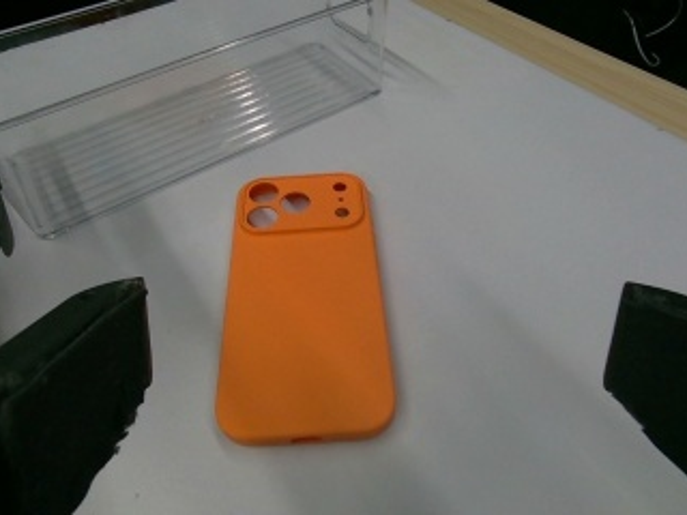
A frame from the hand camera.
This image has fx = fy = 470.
the spot at pixel (593,185) depth (from camera) (centimeters): 28.2
the spot at pixel (273,249) depth (from camera) (centimeters): 24.2
the spot at pixel (220,335) depth (from camera) (centimeters): 22.5
